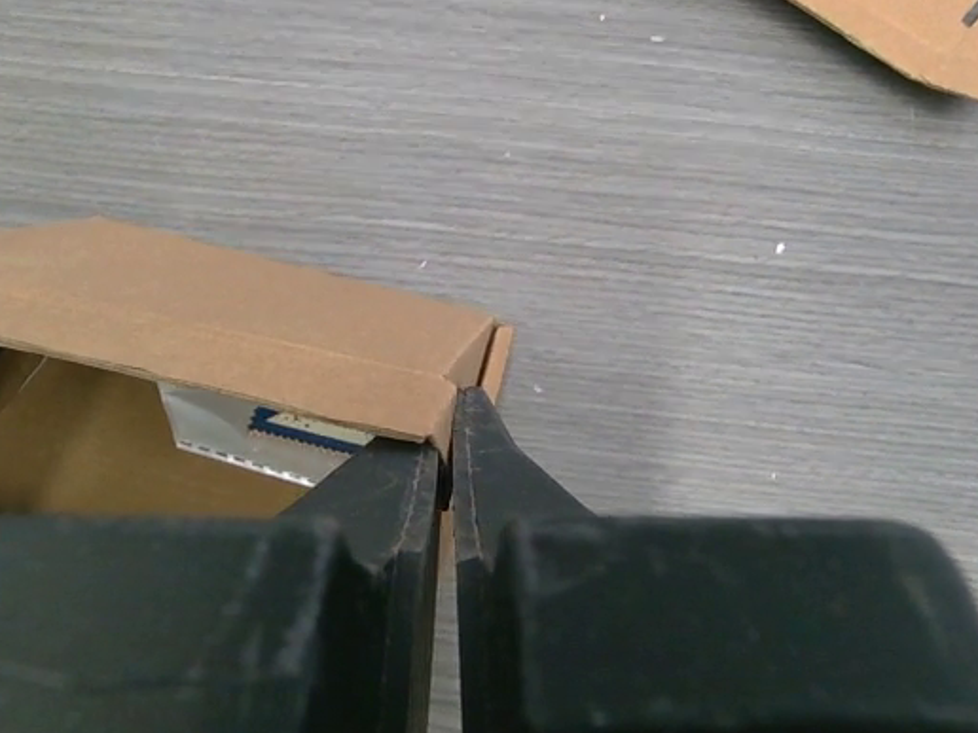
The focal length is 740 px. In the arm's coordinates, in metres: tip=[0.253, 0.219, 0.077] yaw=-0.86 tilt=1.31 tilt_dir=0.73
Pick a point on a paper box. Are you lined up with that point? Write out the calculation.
Paper box: at (112, 398)
Spot straight below the gripper: (445, 403)
Gap right in the image ≈ -0.099 m
Gap up in the image ≈ 0.020 m
Image right, in the arm's axes = (cos(yaw), sin(yaw)) = (cos(-0.86), sin(-0.86)) = (0.652, -0.758)
Image up, in the arm's axes = (-sin(yaw), cos(yaw)) = (0.758, 0.652)
Move = gap right × image right + gap up × image up = -0.099 × (0.652, -0.758) + 0.020 × (0.758, 0.652) = (-0.049, 0.088) m
Goal = tip + move = (0.253, 0.219) + (-0.049, 0.088) = (0.204, 0.307) m
Distance to move = √((-0.049)² + 0.088²) = 0.101 m
Lined up (within 0.02 m)? 0.101 ≥ 0.02, so no
